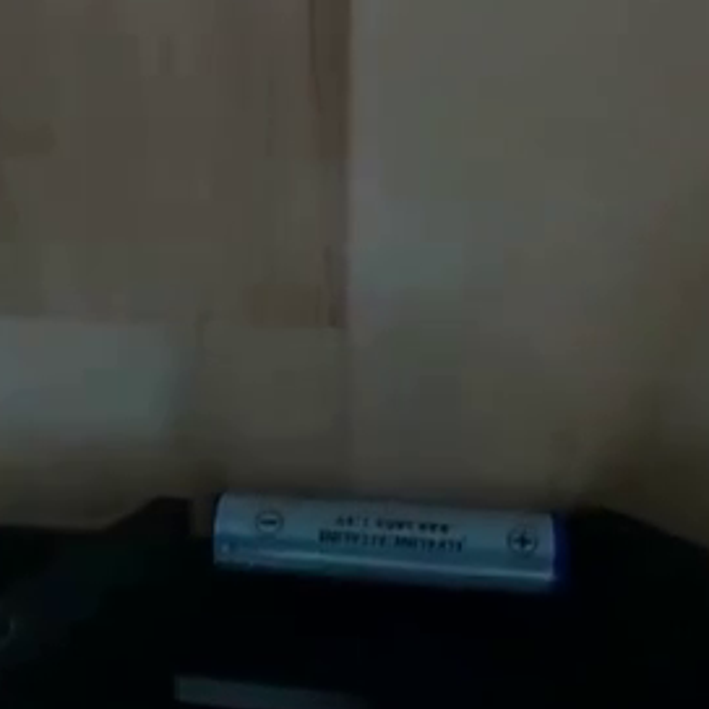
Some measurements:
The camera sees the silvery-blue battery at (387, 535) at a depth of 0.093 metres.
The physical length of the silvery-blue battery at (387, 535) comes to roughly 0.039 metres.
